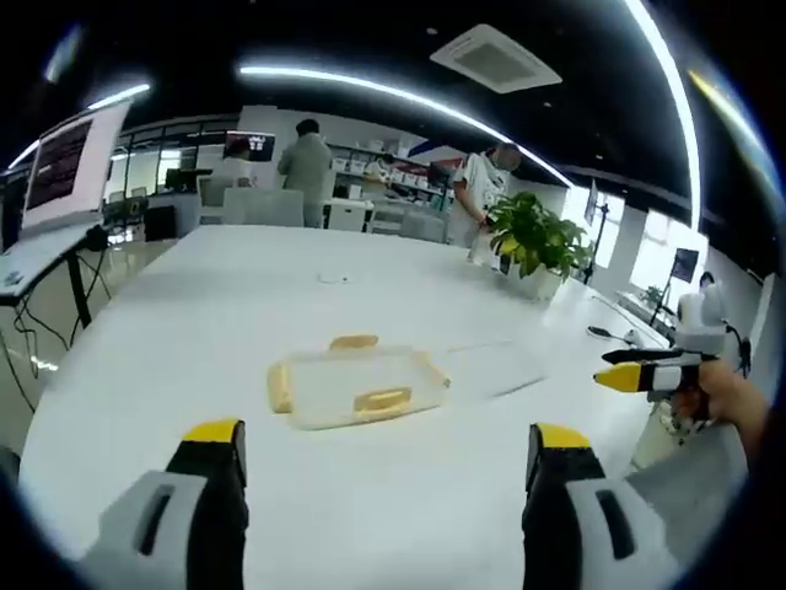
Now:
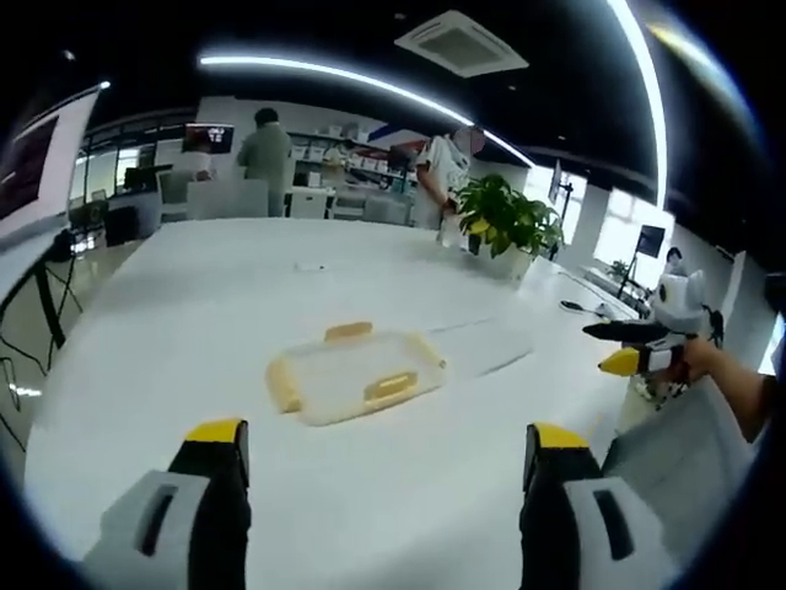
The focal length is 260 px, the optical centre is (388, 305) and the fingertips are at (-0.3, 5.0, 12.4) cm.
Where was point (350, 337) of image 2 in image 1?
[354, 348]
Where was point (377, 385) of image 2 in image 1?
[368, 397]
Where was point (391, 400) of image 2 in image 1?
[384, 413]
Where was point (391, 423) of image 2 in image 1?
[384, 436]
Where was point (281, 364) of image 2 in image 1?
[281, 368]
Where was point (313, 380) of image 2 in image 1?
[307, 385]
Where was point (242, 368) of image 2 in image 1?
[246, 368]
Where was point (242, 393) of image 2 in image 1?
[242, 395]
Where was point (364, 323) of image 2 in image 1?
[369, 336]
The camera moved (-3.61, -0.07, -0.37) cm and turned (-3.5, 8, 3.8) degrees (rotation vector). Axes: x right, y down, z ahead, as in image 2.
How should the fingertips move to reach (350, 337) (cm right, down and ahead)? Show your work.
In image 1: (354, 348)
Lens distortion: small
Without the rotation = (354, 348) rotated by (3.5, -8, -3.8) degrees = (319, 336)
Parallax in x = 319 - 350 = -31 px
Pixels from centre = 319 - 388 = -69 px
Depth = (focal length * move right - pixels from centre * move ahead) / parallax = (260 * (-3.61) - (-69) * (-0.37)) / (-31) = (-938.6 - 25.53) / (-31) = -964.13 / (-31) = 31.1 cm
Right of the camera = (x - centre x) * depth / focal length = (350 - 388) * 31.1 / 260 = -4.5 cm
Down from the camera = (y - centre y) * depth / focal length = (337 - 305) * 31.1 / 260 = 3.8 cm
Offset = (right, down, depth) - fingertips = (-4.5, 3.8, 31.1) - (-0.3, 5.0, 12.4) = (-4.2, -1.2, 18.7) cm
Between the fingers? no
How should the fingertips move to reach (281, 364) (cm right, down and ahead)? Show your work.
In image 1: (281, 368)
Lens distortion: small
Without the rotation = (281, 368) rotated by (3.5, -8, -3.8) degrees = (242, 364)
Parallax in x = 242 - 281 = -39 px
Pixels from centre = 242 - 388 = -146 px
Depth = (focal length * move right - pixels from centre * move ahead) / parallax = (260 * (-3.61) - (-146) * (-0.37)) / (-39) = (-938.6 - 54.02) / (-39) = -992.62 / (-39) = 25.5 cm
Right of the camera ≈ -11.3 cm
Down from the camera ≈ 6.3 cm
Offset = (right, down, depth) - fingertips = (-11.3, 6.3, 25.5) - (-0.3, 5.0, 12.4) = (-11.0, 1.3, 13.1) cm
Between the fingers? no
